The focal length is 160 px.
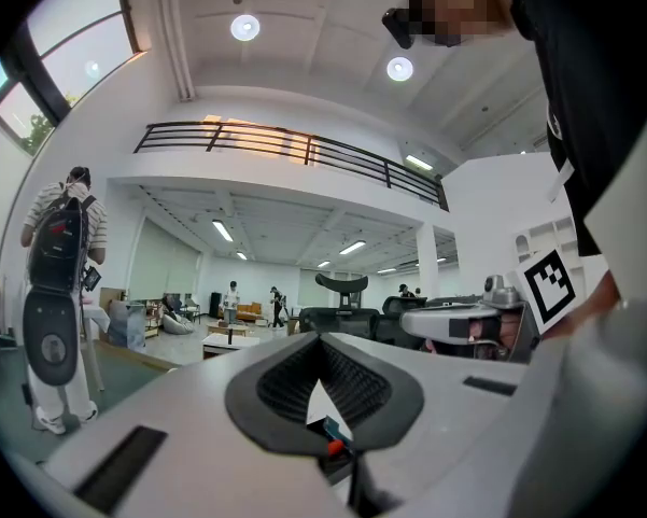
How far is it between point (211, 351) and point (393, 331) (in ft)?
5.95

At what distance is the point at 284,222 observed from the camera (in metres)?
3.44

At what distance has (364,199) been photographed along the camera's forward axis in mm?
2261

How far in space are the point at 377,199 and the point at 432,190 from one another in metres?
2.13

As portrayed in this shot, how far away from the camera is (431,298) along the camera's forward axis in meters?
2.33

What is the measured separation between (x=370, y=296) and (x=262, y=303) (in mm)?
4367

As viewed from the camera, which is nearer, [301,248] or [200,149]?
[200,149]

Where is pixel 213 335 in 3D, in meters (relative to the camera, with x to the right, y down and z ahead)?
(-1.340, 0.948, 1.658)

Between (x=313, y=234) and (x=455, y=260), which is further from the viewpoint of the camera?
(x=455, y=260)

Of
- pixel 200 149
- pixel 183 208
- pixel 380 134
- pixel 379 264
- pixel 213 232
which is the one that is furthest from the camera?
pixel 379 264

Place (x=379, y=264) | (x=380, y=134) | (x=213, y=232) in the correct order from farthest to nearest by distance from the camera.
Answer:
1. (x=379, y=264)
2. (x=213, y=232)
3. (x=380, y=134)

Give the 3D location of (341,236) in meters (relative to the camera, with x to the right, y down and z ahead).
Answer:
(0.448, -0.555, 3.938)

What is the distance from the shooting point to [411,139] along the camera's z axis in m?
3.40

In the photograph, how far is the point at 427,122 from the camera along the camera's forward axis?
9.239 ft

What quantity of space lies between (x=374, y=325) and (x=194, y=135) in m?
3.62

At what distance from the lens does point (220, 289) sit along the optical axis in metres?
5.29

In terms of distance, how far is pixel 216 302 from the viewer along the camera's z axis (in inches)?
208.20

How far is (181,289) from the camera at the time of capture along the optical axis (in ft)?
14.04

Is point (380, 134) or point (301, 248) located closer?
point (380, 134)

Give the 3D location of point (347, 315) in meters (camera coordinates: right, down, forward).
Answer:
(0.145, 0.343, 0.961)

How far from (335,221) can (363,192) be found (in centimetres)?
86.9

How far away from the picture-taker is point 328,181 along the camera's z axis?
6.993 ft

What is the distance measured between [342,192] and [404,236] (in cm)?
224.6
